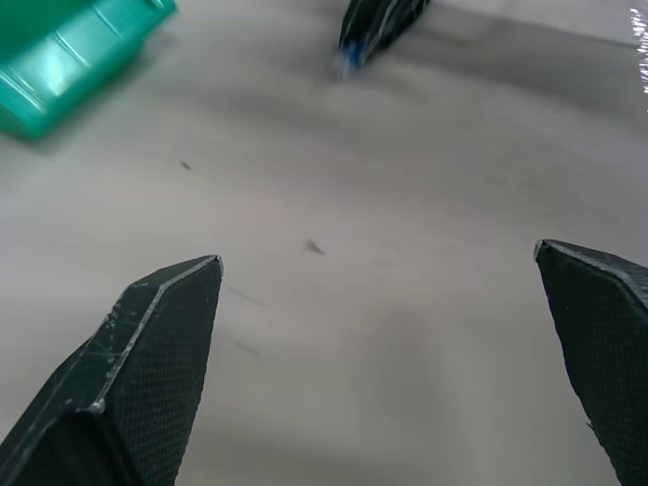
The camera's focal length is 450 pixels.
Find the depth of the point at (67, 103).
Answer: 223 mm.
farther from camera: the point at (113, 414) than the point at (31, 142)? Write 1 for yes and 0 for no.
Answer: 0
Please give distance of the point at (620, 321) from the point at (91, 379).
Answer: 78 mm.
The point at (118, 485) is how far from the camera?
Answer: 61 mm.
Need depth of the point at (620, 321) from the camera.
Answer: 69 mm.
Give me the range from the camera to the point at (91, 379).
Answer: 60 mm.
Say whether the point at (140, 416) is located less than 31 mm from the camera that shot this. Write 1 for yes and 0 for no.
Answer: 0
